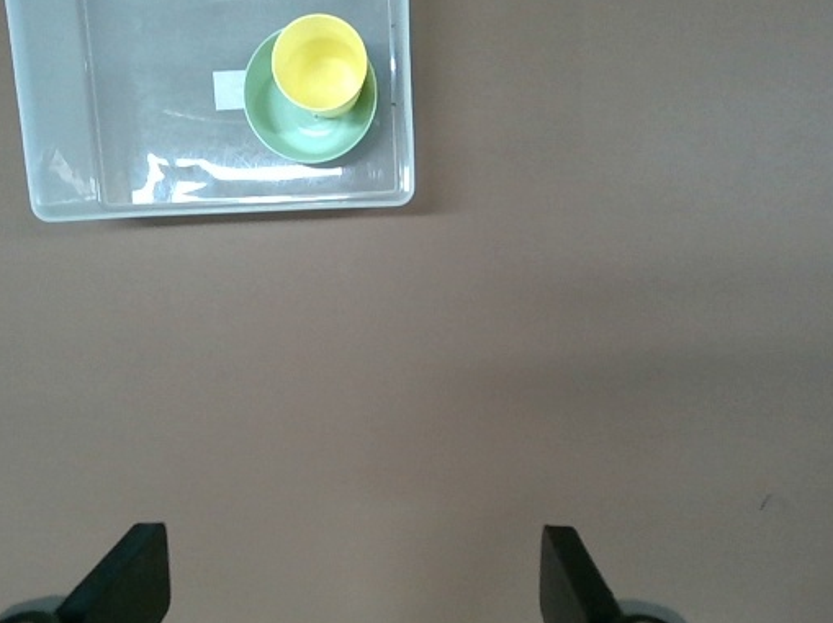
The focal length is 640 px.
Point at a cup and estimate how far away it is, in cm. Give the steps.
Location: (318, 51)
Edge pixels: (298, 106), (341, 19)
Size in pixels = √((341 − 298)² + (106 − 19)²) = 97 px
True size ≈ 7.7 cm
Distance from the camera = focal length × true size / size in pixels = 640 × 7.7 / 97 = 50.8 cm
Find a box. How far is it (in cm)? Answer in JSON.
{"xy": [139, 22], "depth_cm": 59.2}
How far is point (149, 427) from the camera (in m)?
0.65
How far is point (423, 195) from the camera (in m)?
0.61
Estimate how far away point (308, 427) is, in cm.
64.9
